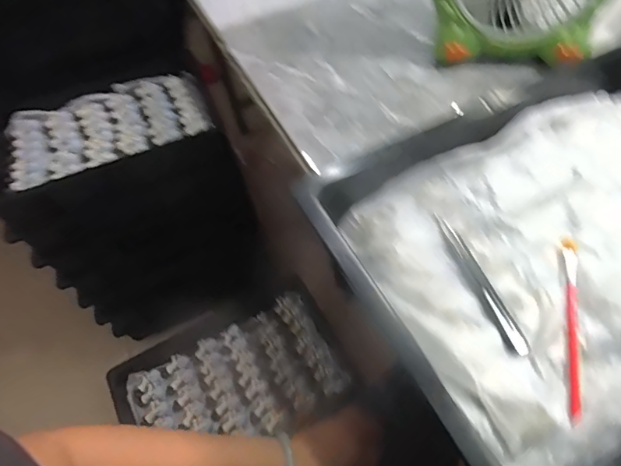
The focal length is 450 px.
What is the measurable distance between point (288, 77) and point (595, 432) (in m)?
0.539

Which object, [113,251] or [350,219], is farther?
[113,251]

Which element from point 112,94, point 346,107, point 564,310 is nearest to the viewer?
point 564,310

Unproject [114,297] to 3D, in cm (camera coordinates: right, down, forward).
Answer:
(-46.7, 15.4, 111.6)

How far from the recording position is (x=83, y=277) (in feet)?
3.401

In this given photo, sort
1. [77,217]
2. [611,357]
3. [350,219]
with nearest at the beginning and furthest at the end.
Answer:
[611,357] → [350,219] → [77,217]

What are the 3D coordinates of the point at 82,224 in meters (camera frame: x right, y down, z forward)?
(-0.446, -0.018, 0.925)

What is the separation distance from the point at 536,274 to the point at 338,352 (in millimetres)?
628

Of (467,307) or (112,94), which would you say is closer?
(467,307)

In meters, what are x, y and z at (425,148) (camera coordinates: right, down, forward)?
(0.114, -0.083, 0.429)

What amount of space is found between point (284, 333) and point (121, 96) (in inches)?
24.58

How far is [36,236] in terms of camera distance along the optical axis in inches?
34.85

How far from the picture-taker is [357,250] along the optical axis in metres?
0.422

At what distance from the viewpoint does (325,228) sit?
36.5cm

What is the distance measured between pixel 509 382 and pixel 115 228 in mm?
869

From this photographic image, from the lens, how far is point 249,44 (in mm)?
688

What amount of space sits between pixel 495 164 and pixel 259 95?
1.122ft

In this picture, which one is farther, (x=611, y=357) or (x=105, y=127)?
(x=105, y=127)

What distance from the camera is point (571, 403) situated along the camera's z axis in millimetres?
314

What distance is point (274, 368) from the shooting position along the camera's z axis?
96.4 cm

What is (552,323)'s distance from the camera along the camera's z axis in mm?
357

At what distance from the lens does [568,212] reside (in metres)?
0.404

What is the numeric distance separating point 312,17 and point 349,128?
25.7cm
